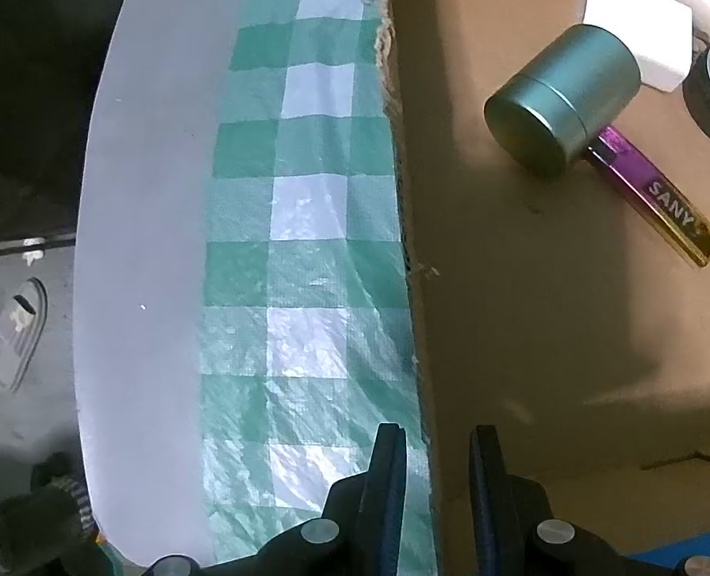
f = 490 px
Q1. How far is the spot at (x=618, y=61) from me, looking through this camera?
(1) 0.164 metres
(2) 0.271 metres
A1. 1

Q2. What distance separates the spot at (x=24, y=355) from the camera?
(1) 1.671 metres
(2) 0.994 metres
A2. 2

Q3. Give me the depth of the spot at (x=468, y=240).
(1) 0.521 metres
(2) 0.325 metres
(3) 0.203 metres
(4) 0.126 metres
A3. 3

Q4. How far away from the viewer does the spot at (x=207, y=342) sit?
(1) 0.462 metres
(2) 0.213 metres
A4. 2

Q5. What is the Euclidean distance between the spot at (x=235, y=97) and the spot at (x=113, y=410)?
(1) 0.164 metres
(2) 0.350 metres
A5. 1

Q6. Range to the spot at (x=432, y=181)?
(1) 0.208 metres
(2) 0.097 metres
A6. 1

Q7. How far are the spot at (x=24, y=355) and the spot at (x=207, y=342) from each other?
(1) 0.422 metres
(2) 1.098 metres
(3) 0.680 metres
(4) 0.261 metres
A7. 2

